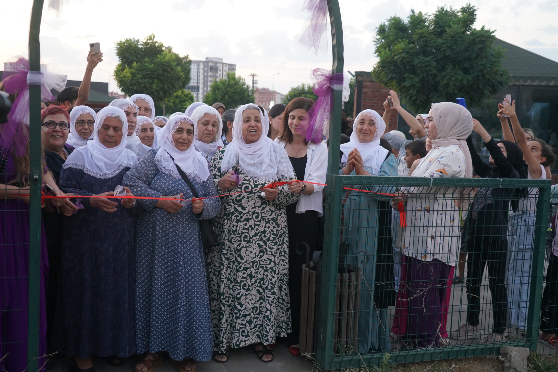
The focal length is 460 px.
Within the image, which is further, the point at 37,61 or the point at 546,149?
the point at 546,149

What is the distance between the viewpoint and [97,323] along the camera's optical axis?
3.04 m

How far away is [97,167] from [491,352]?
3.22m

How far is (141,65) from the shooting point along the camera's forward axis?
81.9 feet

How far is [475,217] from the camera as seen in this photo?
342cm

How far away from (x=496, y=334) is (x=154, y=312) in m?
2.63

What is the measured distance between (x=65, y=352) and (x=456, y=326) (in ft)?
10.6

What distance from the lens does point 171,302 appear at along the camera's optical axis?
3.14 metres

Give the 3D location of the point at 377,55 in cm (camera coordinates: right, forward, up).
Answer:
(275, 1273, 362)

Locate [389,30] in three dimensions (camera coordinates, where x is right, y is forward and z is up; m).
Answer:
(3.16, 13.09, 4.46)

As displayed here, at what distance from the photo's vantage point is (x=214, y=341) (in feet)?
11.1

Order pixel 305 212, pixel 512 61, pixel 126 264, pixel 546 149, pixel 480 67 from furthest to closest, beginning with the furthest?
pixel 512 61, pixel 480 67, pixel 546 149, pixel 305 212, pixel 126 264

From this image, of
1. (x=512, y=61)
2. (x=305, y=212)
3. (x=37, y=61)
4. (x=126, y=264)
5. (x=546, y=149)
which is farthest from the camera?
(x=512, y=61)

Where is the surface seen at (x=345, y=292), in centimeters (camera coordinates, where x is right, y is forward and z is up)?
(45, 313, -73)

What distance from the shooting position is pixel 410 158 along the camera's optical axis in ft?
15.7

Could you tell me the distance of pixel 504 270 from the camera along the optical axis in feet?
12.2

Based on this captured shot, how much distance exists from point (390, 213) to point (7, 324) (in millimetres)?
2569

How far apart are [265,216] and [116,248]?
1066 mm

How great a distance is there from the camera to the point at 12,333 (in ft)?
8.99

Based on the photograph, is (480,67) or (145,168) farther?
(480,67)

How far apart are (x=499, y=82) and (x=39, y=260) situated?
11.7 m

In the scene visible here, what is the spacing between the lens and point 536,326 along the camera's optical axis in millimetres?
3576

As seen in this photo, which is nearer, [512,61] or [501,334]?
[501,334]
